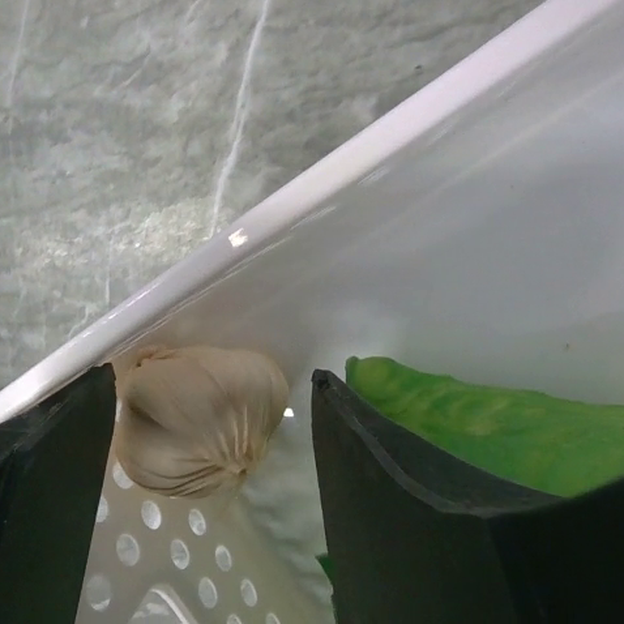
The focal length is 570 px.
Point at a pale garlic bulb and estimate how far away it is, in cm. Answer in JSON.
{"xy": [204, 394], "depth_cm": 15.0}
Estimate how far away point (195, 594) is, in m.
0.155
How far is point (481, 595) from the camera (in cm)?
5.3
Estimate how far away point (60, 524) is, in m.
0.103
